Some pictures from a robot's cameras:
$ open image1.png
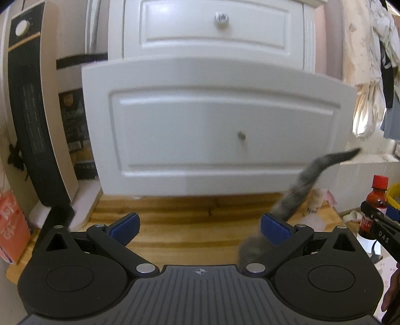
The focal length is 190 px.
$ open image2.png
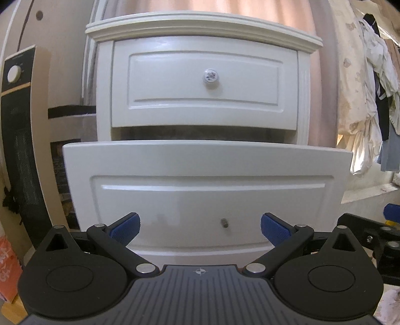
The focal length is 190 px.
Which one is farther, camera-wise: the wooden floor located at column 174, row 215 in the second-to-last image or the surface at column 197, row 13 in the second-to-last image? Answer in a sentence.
The wooden floor located at column 174, row 215 in the second-to-last image is the farther one.
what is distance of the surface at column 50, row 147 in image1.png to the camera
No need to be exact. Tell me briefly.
Maybe 32 centimeters.
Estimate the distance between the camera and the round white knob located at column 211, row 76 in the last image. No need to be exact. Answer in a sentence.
It's roughly 32 centimeters from the lens.
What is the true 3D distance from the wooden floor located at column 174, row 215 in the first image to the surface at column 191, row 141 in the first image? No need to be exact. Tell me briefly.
Somewhere around 26 centimeters.
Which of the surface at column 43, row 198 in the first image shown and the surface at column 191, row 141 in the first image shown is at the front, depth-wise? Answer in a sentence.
It looks like the surface at column 191, row 141 in the first image shown is nearer.
